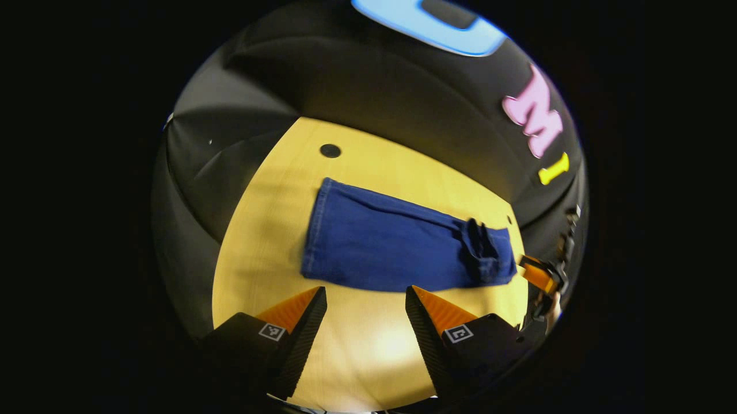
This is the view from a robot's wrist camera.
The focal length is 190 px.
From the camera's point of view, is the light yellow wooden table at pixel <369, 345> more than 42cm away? Nope
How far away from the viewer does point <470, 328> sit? 6.2cm
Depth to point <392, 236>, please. 33.4cm
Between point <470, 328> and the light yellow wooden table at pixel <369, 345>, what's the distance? 22.5cm
